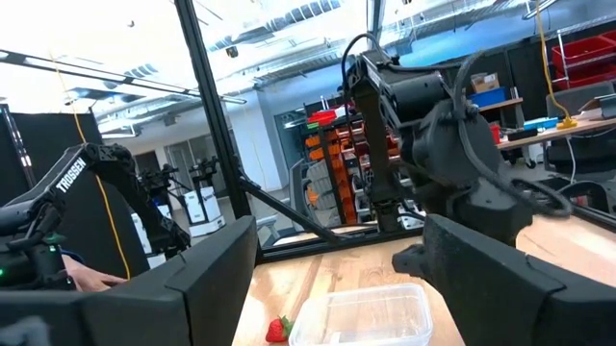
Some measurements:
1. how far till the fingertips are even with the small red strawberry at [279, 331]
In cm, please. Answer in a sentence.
The fingertips would come level with the small red strawberry at [279, 331] after a forward move of 25.7 cm.
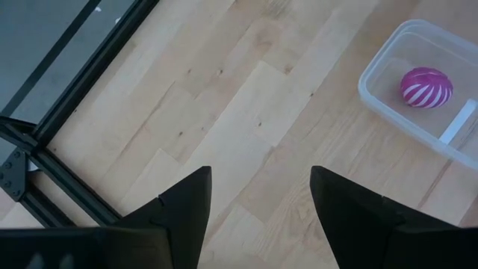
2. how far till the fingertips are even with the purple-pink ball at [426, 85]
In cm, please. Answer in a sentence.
The fingertips would come level with the purple-pink ball at [426, 85] after a forward move of 18.5 cm.
